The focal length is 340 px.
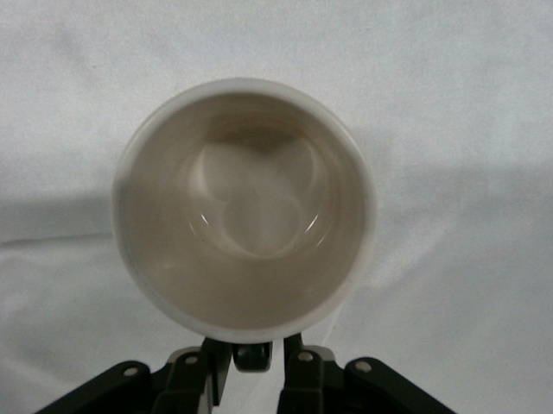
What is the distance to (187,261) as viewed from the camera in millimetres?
168

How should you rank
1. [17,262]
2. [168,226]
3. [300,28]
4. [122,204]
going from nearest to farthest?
[122,204], [168,226], [300,28], [17,262]

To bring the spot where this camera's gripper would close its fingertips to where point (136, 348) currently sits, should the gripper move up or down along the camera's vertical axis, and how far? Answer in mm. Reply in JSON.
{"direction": "down", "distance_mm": 34}

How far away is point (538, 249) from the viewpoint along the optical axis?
0.21 metres

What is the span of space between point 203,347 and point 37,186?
15.9cm

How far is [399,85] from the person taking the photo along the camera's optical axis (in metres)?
0.19

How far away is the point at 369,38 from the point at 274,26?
2.14 inches

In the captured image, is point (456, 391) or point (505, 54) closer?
point (505, 54)

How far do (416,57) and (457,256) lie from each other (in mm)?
122

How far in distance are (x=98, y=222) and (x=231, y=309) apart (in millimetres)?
115

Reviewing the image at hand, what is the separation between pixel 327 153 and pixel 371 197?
37 millimetres

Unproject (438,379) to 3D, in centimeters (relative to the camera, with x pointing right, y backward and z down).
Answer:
(10.7, -22.1, 11.4)

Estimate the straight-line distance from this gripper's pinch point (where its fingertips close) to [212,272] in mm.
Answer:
37

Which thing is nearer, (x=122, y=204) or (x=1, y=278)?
(x=122, y=204)

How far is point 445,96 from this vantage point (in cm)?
19.2

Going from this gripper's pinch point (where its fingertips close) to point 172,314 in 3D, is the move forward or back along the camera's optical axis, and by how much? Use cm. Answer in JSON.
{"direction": "back", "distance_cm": 3.0}

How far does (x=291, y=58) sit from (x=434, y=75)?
83 millimetres

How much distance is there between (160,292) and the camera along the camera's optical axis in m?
0.14

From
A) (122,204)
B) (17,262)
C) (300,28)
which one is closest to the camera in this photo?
(122,204)

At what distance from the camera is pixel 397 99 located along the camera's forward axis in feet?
0.63

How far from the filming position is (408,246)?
207mm

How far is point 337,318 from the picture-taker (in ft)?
0.70

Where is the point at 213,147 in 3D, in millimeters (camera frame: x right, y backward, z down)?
(-37, -193, -35)

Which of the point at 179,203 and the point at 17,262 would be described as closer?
the point at 179,203

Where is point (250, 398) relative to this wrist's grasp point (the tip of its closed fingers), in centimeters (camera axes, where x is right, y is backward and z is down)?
(-0.8, -6.1, 6.9)

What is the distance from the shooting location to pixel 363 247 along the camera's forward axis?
141mm

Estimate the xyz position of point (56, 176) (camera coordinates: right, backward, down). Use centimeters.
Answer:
(-13.7, -20.5, -2.0)
